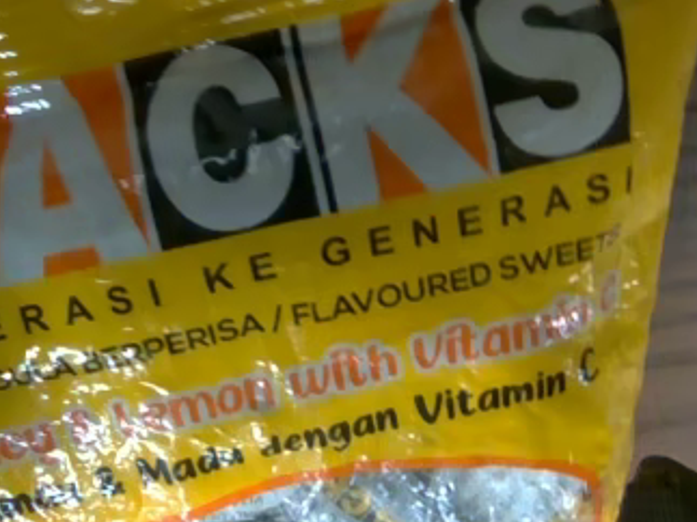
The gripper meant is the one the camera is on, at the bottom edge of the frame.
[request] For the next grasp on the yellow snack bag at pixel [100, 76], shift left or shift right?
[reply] Left, that's it.
